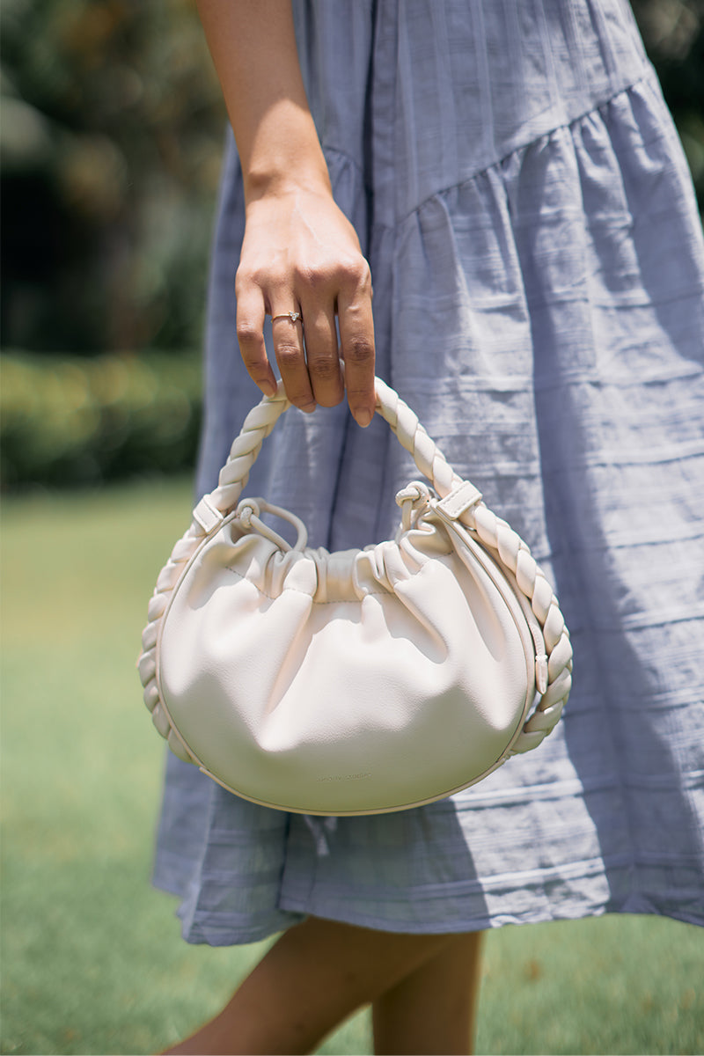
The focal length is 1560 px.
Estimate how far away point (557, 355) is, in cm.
123.1
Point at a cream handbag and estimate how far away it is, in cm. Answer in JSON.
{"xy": [352, 642], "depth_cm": 109.6}
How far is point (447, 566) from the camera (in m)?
1.103
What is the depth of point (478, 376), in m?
1.194
